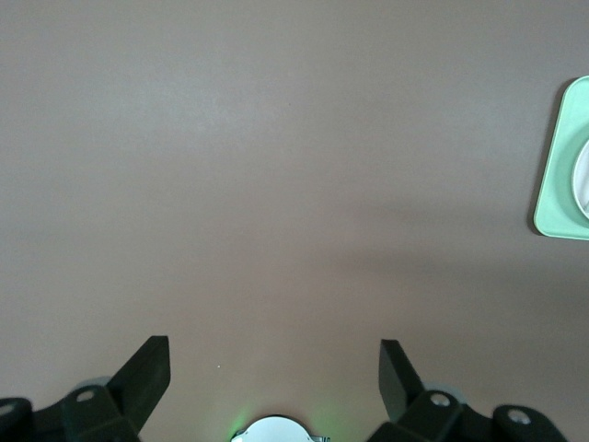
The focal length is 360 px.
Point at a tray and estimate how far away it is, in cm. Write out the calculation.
Position in the image: (559, 218)
Edge pixels: (561, 102), (561, 237)
Size in pixels = 237 - 102 = 135 px
Physical size: about 22.8 cm
Distance = focal length * physical size / size in pixels = 360 * 22.8 / 135 = 60.8 cm
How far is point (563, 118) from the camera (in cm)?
58.5
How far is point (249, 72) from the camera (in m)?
0.590
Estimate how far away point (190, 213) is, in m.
0.641
